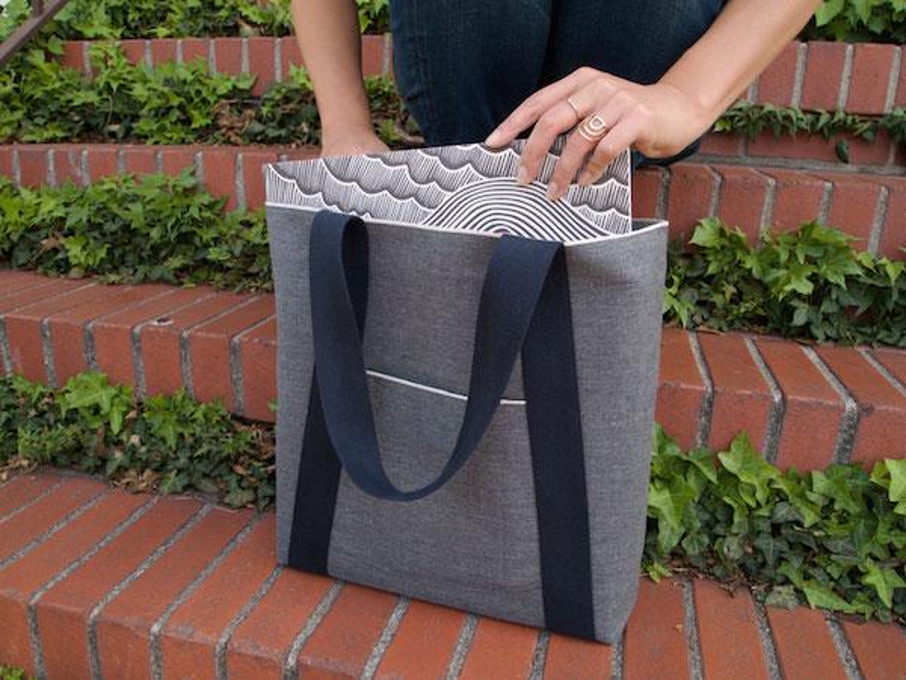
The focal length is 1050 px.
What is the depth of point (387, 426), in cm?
92.9
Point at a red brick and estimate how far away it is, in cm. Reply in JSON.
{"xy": [802, 407], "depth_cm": 100.4}
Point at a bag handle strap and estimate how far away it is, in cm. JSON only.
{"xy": [346, 343], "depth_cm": 88.4}
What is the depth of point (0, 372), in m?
1.277
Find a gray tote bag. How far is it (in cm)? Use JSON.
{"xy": [464, 383], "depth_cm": 88.9}
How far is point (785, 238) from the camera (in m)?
1.161
